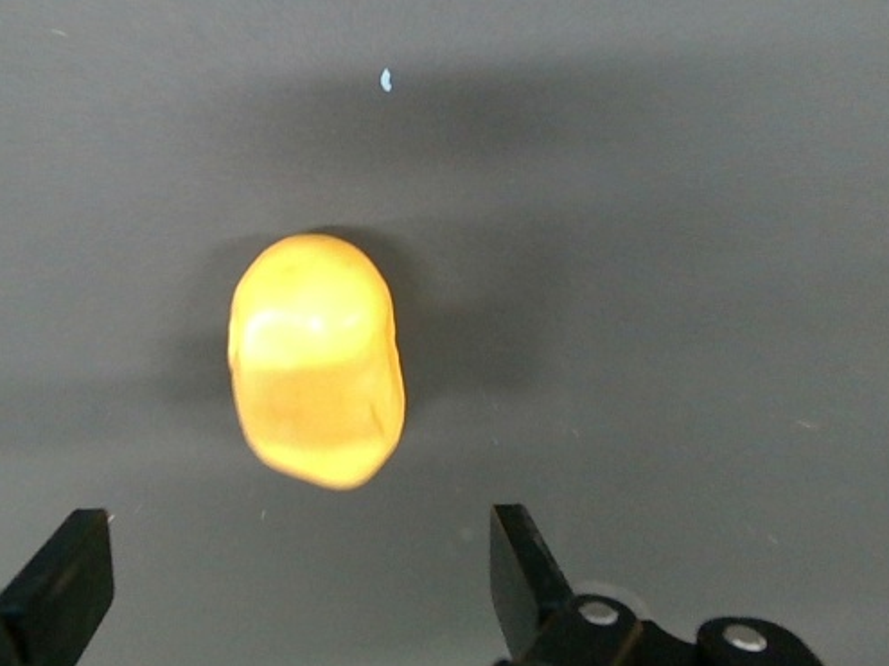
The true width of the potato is 5.3 centimeters.
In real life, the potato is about 8.2 centimeters long.
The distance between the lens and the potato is 20.4 centimeters.
